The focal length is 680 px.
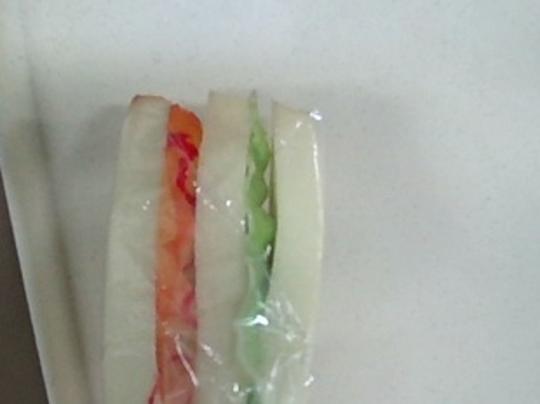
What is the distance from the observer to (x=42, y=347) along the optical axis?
0.228 metres

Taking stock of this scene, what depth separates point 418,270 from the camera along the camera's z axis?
23.2 centimetres

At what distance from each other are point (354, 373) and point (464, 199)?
73 millimetres

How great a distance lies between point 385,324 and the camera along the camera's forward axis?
236mm

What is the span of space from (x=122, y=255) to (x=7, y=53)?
0.089 metres

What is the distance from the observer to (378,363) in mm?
240

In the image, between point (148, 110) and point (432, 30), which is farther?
point (432, 30)

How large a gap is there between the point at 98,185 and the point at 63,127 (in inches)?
0.79

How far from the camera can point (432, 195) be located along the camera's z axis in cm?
22.6

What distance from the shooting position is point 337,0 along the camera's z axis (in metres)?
0.208

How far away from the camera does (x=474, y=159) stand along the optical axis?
22.4 centimetres

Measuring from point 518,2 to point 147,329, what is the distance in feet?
0.503

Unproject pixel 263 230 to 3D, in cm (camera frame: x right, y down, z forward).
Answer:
(-0.1, 0.7, 14.8)

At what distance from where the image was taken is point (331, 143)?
219 mm

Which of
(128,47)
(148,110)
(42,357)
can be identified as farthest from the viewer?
(42,357)

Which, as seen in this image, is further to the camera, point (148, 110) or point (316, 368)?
point (316, 368)

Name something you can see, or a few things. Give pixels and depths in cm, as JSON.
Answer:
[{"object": "cream rectangular tray", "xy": [523, 47], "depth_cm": 21.6}]

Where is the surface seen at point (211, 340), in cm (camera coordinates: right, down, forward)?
(-1.2, 2.9, 13.9)
